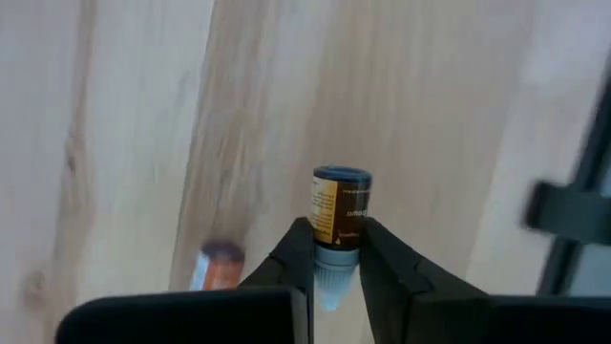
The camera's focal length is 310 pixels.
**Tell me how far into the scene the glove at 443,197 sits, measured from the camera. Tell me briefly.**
I don't see any glove in this image.

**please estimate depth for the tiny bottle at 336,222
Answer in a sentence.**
The distance between the lens and the tiny bottle at 336,222 is 9.0 centimetres.

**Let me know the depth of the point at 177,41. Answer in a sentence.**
The distance from the camera to the point at 177,41 comes out to 12.2 centimetres.

